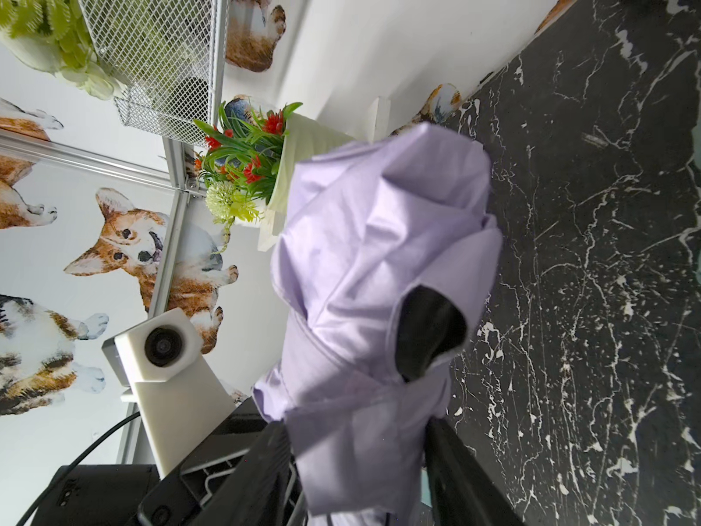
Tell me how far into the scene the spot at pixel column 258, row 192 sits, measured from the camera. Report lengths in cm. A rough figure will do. 33
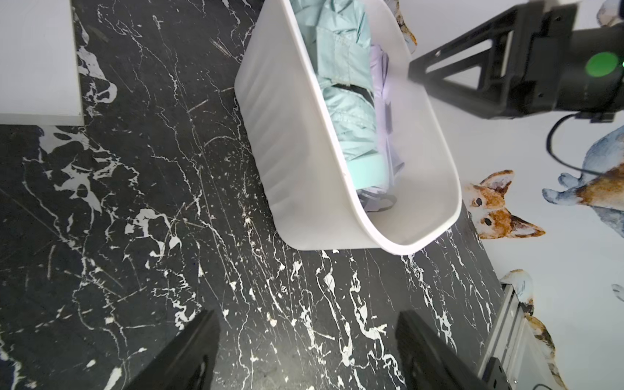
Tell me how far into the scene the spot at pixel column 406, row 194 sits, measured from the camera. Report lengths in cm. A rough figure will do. 27
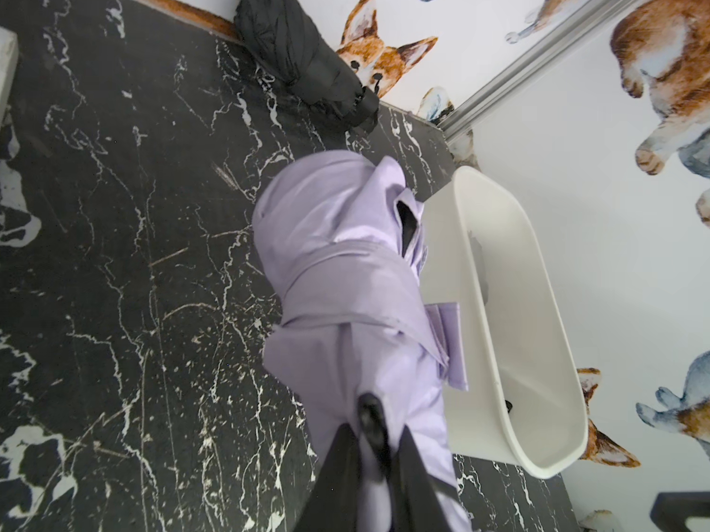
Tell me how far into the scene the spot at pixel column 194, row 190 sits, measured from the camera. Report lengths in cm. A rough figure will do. 26
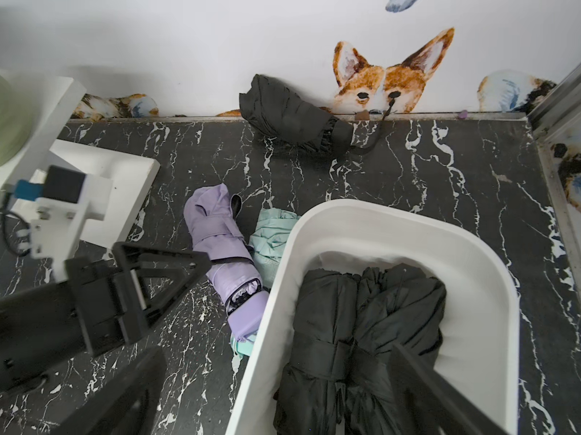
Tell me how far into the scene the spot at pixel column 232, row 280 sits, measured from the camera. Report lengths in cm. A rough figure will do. 26
